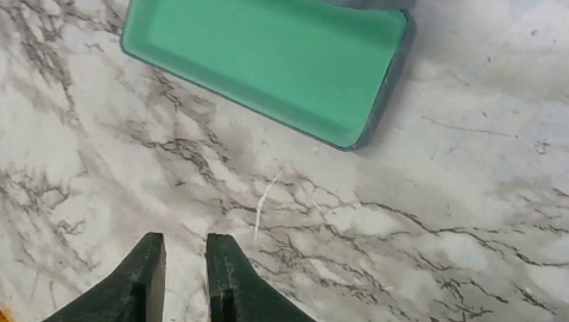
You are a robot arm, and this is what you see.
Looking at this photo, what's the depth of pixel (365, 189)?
254 mm
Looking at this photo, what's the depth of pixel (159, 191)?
313 mm
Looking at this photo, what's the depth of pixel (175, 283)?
310 mm
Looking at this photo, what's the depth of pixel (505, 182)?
227 mm
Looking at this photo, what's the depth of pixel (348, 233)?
258 mm
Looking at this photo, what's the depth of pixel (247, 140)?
283 mm
